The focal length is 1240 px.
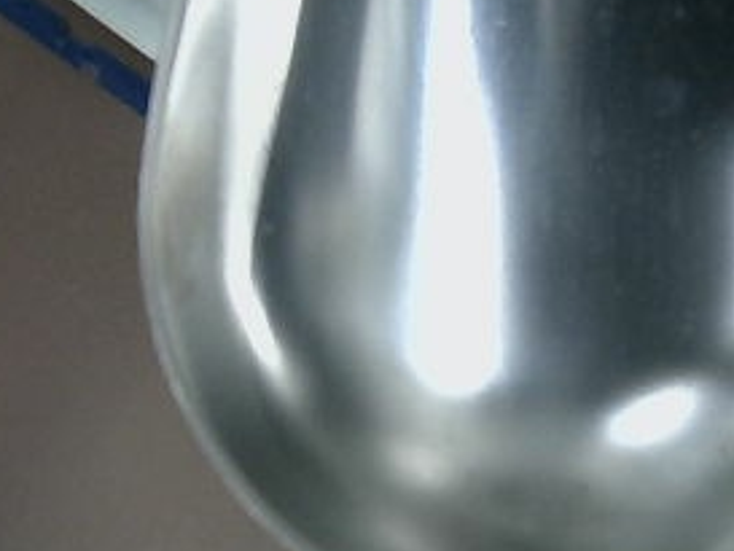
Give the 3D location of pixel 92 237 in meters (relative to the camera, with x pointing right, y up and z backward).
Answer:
(-0.082, 0.011, -0.385)

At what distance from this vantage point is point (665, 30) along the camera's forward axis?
5.67 inches

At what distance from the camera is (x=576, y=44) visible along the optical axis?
144mm

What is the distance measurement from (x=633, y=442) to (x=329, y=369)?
3.4cm

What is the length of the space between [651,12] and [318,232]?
46 mm

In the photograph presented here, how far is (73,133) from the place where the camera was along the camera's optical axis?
0.38 m

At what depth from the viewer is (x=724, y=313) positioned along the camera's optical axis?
13.4cm

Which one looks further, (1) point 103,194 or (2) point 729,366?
(1) point 103,194

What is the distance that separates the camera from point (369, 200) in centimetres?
14.1

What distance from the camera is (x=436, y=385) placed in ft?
0.44

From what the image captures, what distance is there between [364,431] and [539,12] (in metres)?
0.05

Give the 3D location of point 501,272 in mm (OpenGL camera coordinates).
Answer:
(15, 0, -137)

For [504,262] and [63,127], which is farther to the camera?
[63,127]

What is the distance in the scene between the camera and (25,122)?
378 millimetres

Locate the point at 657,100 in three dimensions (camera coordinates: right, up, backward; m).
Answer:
(0.033, 0.020, -0.141)

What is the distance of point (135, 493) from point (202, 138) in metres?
0.28

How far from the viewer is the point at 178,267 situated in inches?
5.61

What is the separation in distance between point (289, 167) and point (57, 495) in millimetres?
290

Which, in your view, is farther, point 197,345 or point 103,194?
point 103,194

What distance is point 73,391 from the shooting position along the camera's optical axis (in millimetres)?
397

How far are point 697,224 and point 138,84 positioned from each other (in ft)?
0.86
